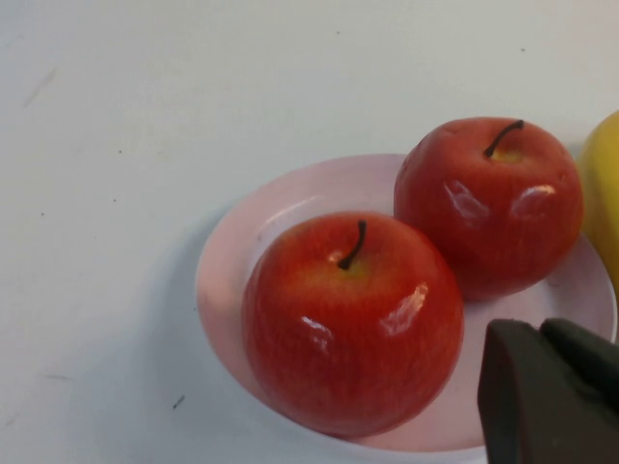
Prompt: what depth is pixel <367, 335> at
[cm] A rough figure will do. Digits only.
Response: 18

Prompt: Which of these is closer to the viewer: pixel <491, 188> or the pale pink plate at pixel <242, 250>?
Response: pixel <491, 188>

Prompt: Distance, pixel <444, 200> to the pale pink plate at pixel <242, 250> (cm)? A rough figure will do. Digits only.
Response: 11

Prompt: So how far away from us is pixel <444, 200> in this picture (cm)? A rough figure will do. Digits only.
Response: 24

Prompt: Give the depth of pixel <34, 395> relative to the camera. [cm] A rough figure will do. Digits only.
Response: 24

